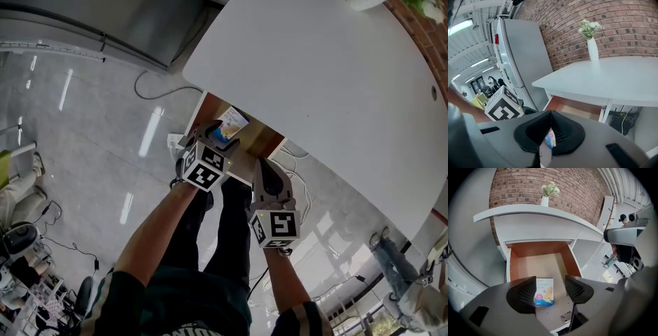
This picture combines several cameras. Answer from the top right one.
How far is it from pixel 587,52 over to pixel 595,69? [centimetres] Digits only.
46.1
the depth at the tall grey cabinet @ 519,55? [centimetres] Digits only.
51.8
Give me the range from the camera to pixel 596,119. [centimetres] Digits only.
22.2
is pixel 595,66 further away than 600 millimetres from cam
no
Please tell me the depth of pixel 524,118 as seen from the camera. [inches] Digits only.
2.6
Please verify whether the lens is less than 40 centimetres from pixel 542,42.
no
